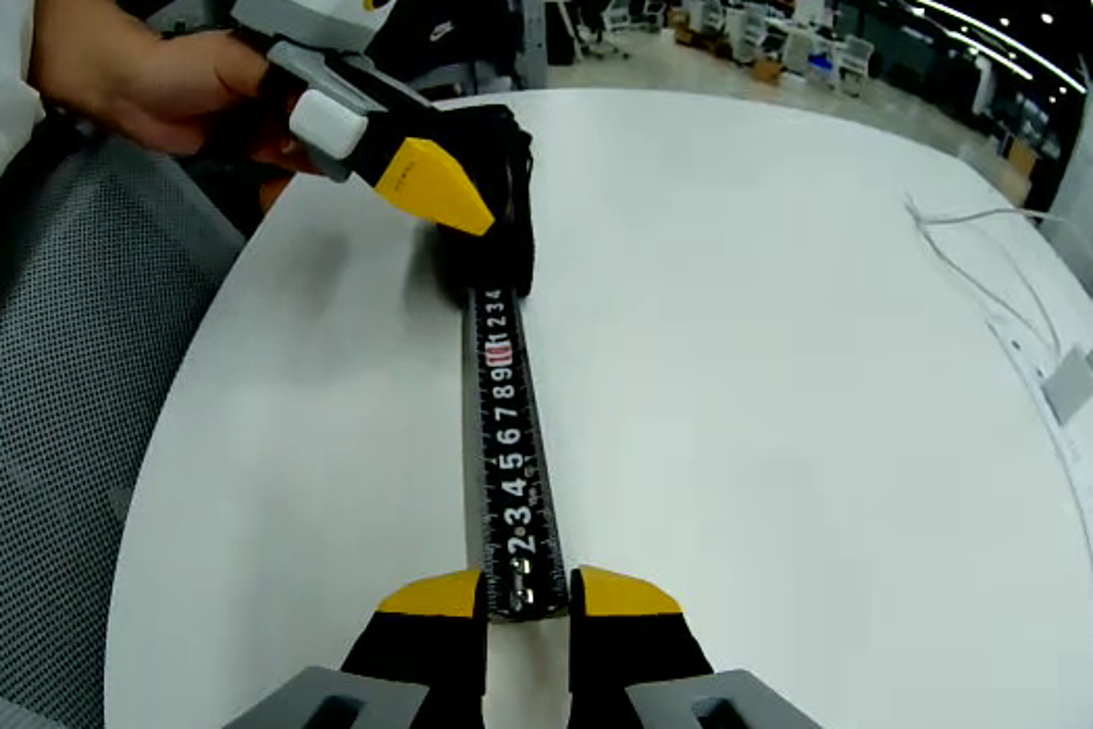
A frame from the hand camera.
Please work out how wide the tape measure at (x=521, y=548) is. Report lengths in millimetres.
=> Approx. 22 mm.
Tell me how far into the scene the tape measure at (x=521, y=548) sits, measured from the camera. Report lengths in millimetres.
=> Approx. 113 mm.
